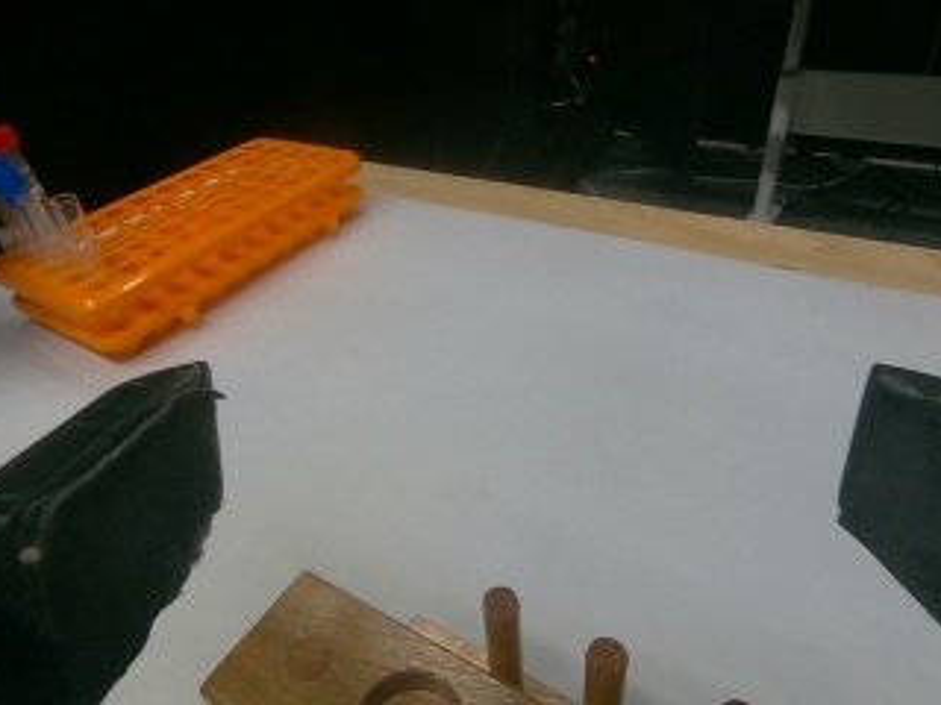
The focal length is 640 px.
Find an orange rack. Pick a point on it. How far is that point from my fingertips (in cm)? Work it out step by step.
Where the fingertips would meet: pixel (514, 388), depth ≈ 11.2 cm
Orange rack: pixel (216, 224), depth ≈ 42.3 cm
Ahead = object depth - fingertip depth = 42.3 - 11.2 = 31.1 cm
Right of the fingertips ≈ -17.3 cm
Down from the fingertips ≈ -9.1 cm
Straight-line distance = √(ahead² + right² + down²) = √(31.1² + (-17.3)² + (-9.1)²) = 36.7 cm
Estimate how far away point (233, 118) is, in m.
1.388
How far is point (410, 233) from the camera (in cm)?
48.7
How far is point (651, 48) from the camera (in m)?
1.735
